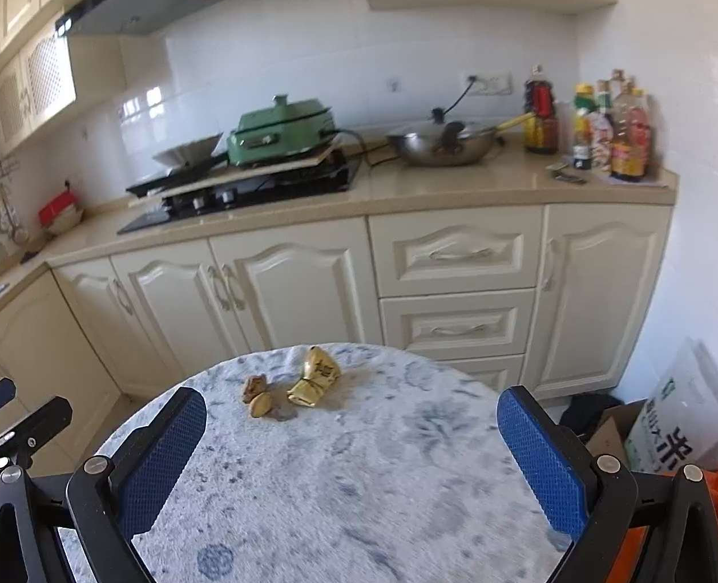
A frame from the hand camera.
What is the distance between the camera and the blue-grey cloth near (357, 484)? 292 millimeters.
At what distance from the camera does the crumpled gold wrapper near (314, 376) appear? 392 millimeters.
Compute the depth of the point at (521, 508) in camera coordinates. 237 millimeters.
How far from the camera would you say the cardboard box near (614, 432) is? 717 millimeters.
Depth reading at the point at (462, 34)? 925 millimeters.
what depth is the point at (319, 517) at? 265 millimeters.
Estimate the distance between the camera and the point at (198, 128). 1175 millimeters.
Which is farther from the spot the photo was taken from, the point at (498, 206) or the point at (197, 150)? The point at (197, 150).
